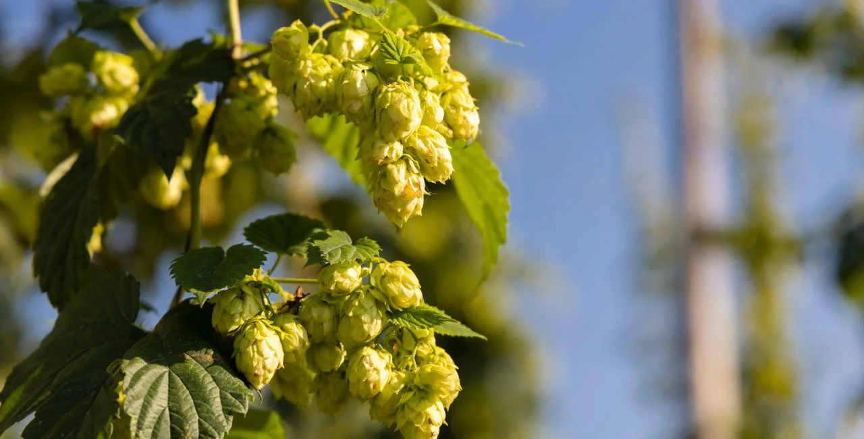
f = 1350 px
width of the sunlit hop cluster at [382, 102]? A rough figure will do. 7 cm
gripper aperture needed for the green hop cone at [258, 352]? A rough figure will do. 2 cm
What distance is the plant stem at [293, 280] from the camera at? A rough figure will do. 68 cm
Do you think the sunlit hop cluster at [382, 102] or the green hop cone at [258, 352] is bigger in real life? The sunlit hop cluster
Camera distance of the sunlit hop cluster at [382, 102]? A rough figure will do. 64 cm
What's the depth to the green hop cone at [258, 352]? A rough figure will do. 62 cm
